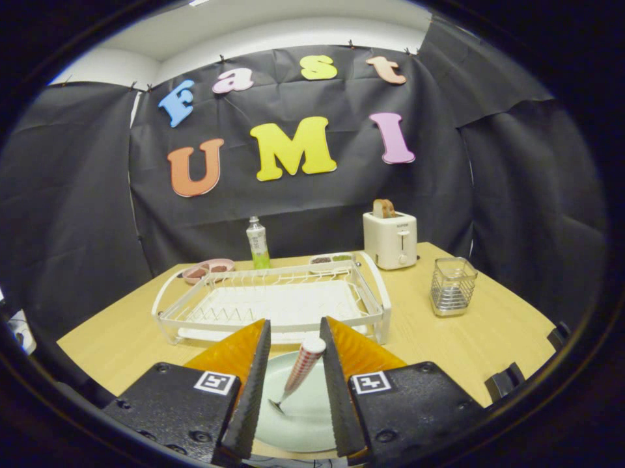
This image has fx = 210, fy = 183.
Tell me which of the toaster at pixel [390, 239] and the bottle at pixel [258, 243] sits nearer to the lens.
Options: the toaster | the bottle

the toaster

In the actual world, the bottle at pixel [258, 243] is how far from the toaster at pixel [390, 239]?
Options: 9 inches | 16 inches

16 inches

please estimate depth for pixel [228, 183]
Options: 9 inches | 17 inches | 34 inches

34 inches

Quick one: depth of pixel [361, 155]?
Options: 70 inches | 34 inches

34 inches

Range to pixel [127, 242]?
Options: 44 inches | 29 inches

29 inches

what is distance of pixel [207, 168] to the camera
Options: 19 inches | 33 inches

33 inches

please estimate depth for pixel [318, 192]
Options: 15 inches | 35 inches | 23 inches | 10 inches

35 inches

